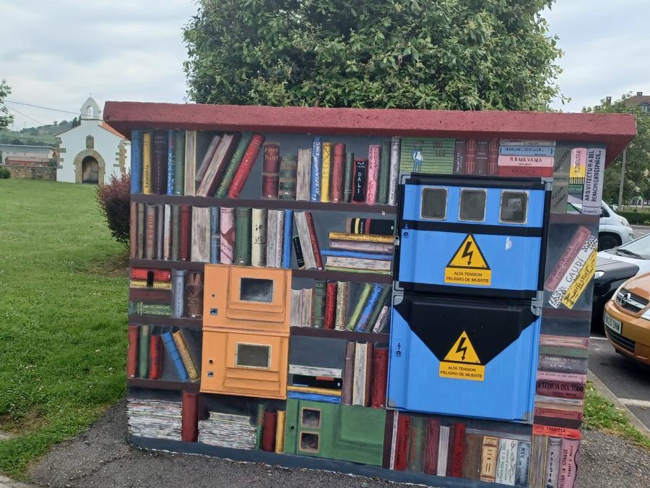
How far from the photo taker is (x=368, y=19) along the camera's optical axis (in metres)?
4.51

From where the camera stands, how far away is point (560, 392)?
3.34 m

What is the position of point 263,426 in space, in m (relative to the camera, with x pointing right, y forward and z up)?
(-0.38, 3.70, -1.13)

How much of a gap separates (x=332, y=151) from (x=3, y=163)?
62.5 m

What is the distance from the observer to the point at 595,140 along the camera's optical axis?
10.4 feet

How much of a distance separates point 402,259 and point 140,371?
1.82 meters

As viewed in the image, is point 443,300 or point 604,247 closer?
point 443,300

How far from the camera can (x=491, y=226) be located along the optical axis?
10.7 feet

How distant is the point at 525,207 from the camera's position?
3.23m

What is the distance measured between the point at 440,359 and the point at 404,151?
3.98 feet

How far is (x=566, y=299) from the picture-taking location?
329 centimetres

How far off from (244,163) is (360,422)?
67.0 inches

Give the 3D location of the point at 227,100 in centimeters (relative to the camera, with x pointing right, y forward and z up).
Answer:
(-79, 483, 115)

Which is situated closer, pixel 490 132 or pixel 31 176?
pixel 490 132

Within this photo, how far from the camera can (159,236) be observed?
145 inches

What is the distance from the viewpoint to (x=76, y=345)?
5.90 metres

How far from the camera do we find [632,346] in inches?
226

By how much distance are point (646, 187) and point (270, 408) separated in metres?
48.9

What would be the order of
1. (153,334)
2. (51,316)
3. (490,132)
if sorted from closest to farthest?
(490,132) < (153,334) < (51,316)

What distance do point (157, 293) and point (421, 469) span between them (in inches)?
75.8

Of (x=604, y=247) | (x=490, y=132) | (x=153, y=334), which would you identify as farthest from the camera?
(x=604, y=247)

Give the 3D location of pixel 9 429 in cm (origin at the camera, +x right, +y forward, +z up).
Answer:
(-214, 409, -125)

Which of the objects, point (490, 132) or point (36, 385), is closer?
point (490, 132)
